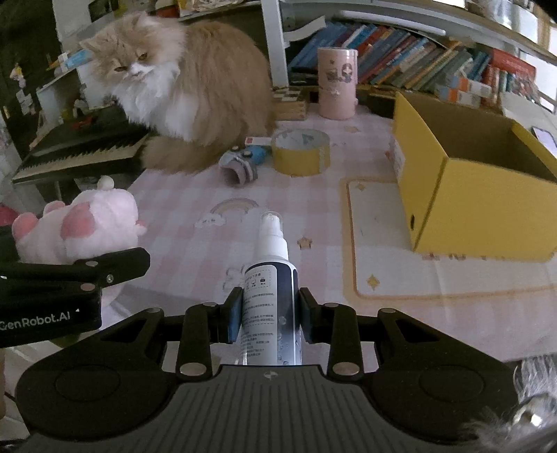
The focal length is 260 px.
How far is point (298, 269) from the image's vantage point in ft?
0.853

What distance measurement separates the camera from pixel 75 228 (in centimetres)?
10.8

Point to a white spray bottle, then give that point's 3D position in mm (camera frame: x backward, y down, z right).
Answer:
(269, 289), at (-123, 28, 1)

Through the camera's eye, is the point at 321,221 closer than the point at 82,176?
Yes

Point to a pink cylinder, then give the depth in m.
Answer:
(337, 83), 0.470 m

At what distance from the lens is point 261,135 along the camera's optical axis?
452 millimetres

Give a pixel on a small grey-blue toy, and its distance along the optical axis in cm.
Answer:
[241, 167], 35.5 cm

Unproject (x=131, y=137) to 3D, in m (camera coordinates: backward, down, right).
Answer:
(-0.586, -0.248, -0.359)

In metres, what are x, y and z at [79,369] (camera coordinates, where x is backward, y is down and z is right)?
(-0.046, 0.035, -0.048)

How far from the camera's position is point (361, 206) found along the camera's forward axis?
0.315 meters

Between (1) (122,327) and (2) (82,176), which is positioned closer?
(1) (122,327)

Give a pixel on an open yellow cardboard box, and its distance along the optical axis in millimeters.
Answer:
(481, 181), 170 millimeters

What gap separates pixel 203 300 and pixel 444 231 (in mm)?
252

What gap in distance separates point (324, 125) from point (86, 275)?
51.5 cm

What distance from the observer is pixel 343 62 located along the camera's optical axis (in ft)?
1.437

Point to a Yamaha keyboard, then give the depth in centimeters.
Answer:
(80, 153), 61.9 centimeters

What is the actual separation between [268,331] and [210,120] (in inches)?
14.80

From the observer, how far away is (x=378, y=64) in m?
0.582

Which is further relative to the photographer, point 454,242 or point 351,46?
point 351,46

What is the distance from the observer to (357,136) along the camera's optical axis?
0.461 metres

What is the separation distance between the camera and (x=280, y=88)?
0.601 metres

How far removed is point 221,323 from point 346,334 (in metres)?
0.047

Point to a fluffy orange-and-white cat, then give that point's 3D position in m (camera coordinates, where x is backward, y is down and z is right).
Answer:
(184, 83), at (-0.359, -0.241, -0.136)
